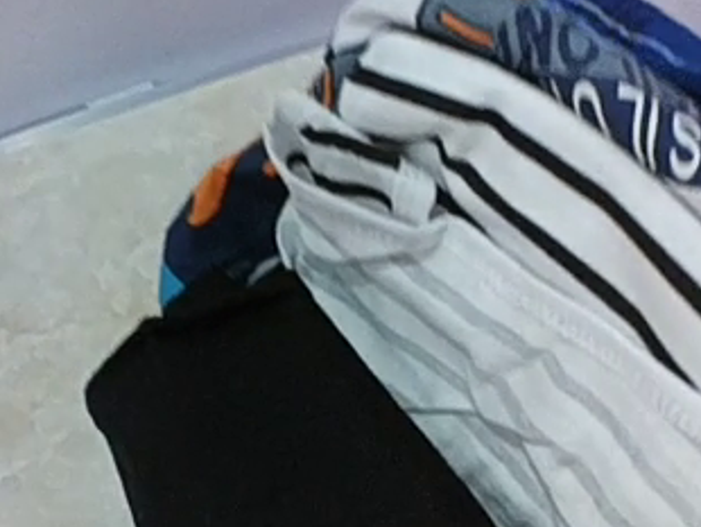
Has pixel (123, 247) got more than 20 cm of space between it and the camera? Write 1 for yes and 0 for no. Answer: 1
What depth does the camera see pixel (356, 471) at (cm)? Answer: Roughly 23 cm from the viewpoint.
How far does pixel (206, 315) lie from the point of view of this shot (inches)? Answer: Maybe 10 in.
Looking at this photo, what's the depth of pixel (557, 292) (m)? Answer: The camera is 0.19 m from pixel (557, 292).
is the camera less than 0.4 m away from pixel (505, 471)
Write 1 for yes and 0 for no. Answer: 1
